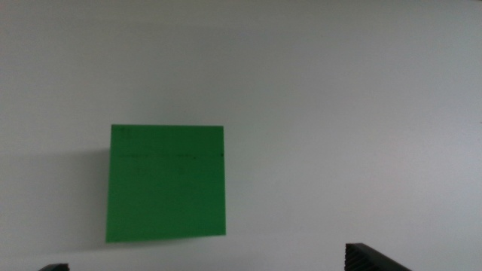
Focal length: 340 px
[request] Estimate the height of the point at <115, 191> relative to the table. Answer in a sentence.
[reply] Relative to the table, the height of the point at <115, 191> is 0.052 m.
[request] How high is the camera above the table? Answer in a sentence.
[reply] The lens's height over the table is 0.206 m.
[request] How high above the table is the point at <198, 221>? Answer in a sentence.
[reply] The point at <198, 221> is 0.050 m above the table.
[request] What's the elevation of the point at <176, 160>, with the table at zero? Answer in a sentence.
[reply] Measured up from the table, the point at <176, 160> is at 0.051 m.
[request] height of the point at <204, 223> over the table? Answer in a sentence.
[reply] Relative to the table, the height of the point at <204, 223> is 0.050 m.
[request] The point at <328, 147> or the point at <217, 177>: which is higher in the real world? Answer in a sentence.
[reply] Of the point at <328, 147> and the point at <217, 177>, the point at <217, 177> is higher.
